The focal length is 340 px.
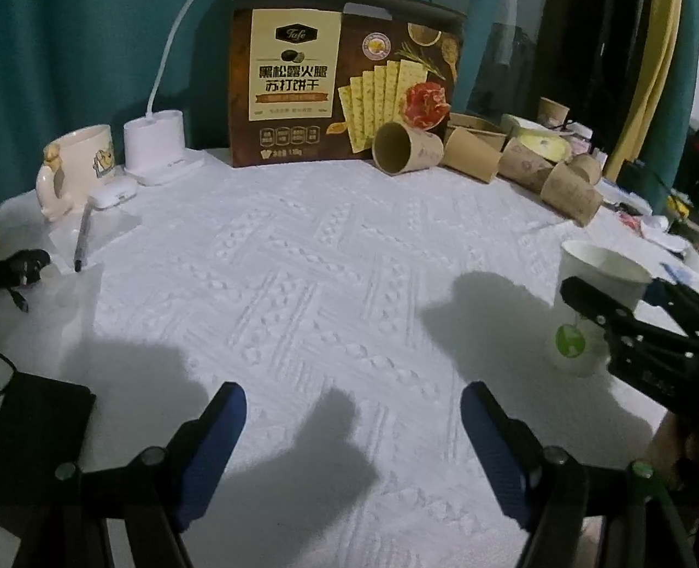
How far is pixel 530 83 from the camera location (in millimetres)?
1035

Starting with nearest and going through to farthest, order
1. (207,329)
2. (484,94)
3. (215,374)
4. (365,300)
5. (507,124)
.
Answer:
(215,374), (207,329), (365,300), (507,124), (484,94)

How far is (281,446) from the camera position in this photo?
0.156m

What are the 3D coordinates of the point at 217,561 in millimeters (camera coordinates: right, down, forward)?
(-60, 125, 104)

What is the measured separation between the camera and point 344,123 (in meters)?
0.425

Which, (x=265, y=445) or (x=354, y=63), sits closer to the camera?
(x=265, y=445)

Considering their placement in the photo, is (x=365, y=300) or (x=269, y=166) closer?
(x=365, y=300)

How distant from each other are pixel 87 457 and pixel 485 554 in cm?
21.7

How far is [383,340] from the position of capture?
220mm

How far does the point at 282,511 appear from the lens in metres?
0.130

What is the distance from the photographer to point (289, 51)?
334 mm

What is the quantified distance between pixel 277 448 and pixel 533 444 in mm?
128

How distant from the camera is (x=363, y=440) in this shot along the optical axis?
0.540 ft

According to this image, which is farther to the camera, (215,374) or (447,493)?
(215,374)

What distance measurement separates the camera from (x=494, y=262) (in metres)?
0.309

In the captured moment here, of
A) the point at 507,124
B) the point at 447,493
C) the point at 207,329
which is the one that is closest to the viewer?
the point at 447,493

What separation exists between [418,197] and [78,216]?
41.3 centimetres

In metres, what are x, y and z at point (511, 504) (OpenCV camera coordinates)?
(0.040, 0.054, 0.062)

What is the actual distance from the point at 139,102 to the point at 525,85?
1.352 m

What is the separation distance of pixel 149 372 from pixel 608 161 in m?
1.272

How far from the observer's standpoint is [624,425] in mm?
175

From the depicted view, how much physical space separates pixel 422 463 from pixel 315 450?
2.26 inches

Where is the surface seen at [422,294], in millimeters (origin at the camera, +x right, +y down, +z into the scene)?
(57, 8, 260)
